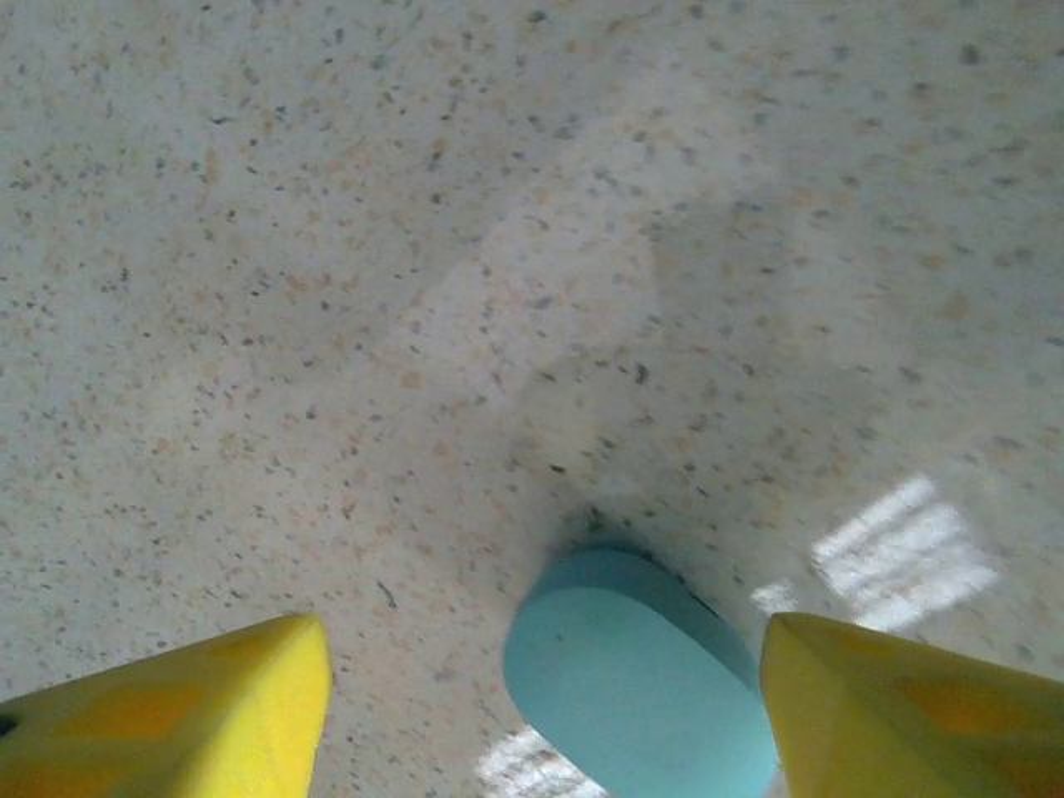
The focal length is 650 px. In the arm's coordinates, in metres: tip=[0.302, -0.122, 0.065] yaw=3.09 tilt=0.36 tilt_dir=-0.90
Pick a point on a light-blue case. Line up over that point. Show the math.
Light-blue case: pixel (640, 674)
Going straight down, the gripper lands at: (602, 515)
Offset right in the picture: about 0.011 m
Offset up in the picture: about -0.021 m
Picture right, in the arm's axes = (cos(yaw), sin(yaw)) = (cos(3.09), sin(3.09)) = (-0.999, 0.052)
Picture up, in the arm's axes = (-sin(yaw), cos(yaw)) = (-0.052, -0.999)
Move = offset right * picture right + offset up * picture up = 0.011 * (-0.999, 0.052) + (-0.021) * (-0.052, -0.999) = (-0.010, 0.022) m
Goal = tip + move = (0.302, -0.122) + (-0.010, 0.022) = (0.292, -0.100) m
Length of the move = sqrt((-0.010)^2 + 0.022^2) = 0.024 m
Lined up before moving (within 0.02 m)? 0.024 >= 0.02, so no
